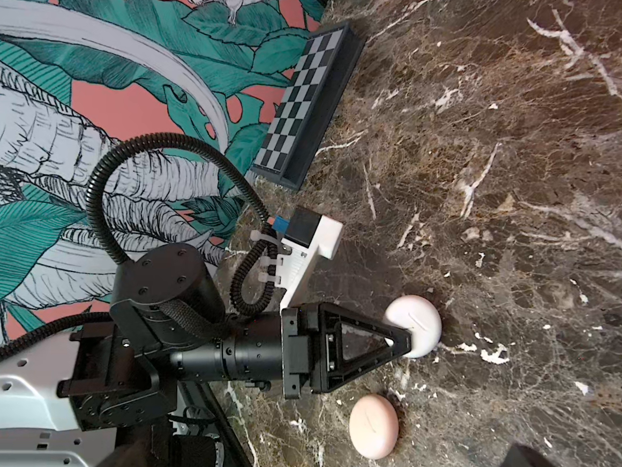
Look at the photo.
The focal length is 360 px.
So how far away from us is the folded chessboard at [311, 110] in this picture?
56 cm from the camera.
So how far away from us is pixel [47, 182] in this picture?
60 cm from the camera.
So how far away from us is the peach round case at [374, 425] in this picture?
30 cm from the camera.
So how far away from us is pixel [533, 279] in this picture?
27 cm from the camera.
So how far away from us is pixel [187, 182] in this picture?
71 cm from the camera.
